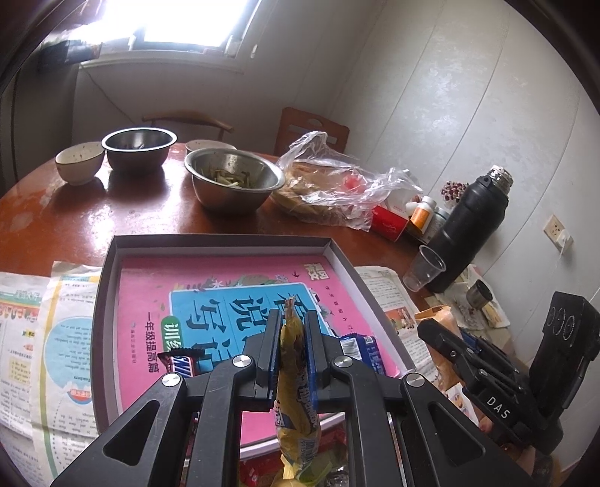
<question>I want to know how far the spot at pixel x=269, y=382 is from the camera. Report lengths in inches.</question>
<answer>Its depth is about 3 in.</answer>
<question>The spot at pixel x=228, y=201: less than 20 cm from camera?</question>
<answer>no</answer>
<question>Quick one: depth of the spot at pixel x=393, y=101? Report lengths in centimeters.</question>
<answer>Its depth is about 89 cm.</answer>
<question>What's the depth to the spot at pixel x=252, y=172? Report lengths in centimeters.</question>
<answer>Close to 42 cm.</answer>
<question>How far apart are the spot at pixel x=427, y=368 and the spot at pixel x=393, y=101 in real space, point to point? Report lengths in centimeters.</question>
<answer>That's roughly 116 cm.</answer>
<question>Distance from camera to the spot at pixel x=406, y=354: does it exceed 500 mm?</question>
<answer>no</answer>
